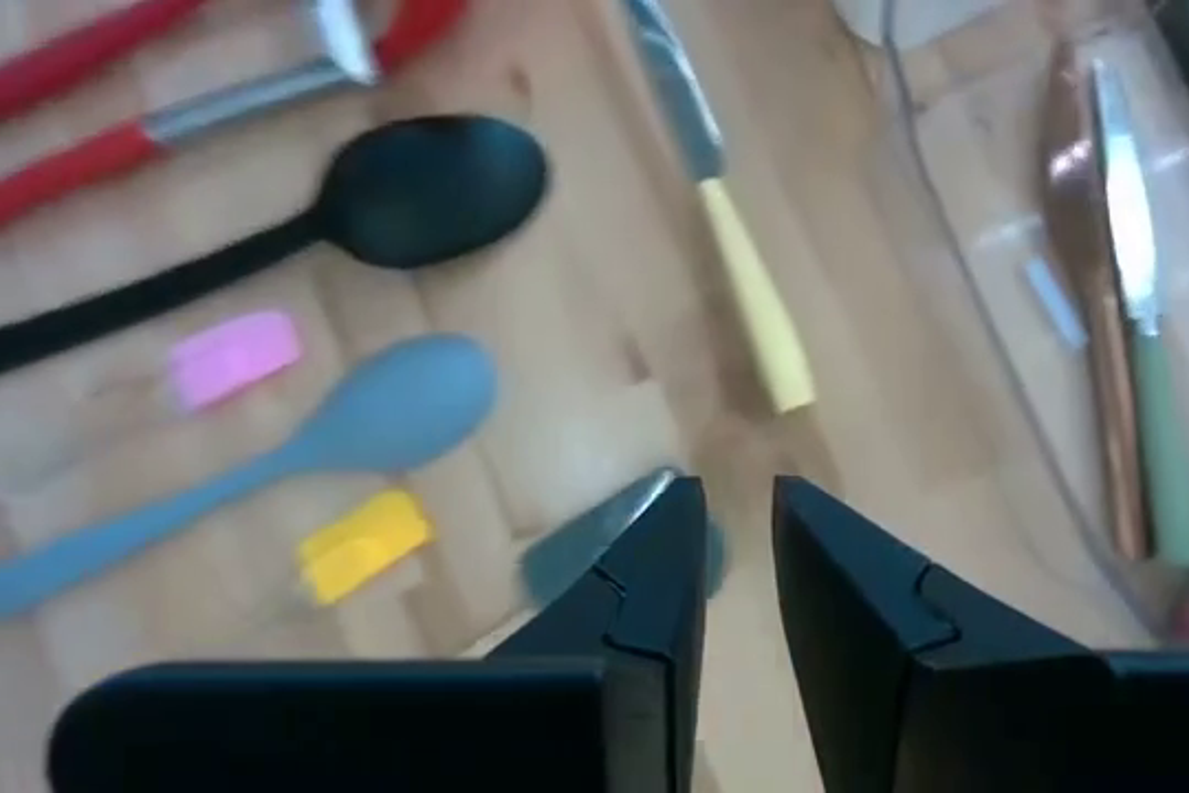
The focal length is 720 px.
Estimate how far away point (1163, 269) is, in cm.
31.2
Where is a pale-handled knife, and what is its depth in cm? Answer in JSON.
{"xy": [1174, 498], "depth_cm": 29.7}
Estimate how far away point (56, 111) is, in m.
0.35
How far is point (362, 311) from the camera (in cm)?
33.3
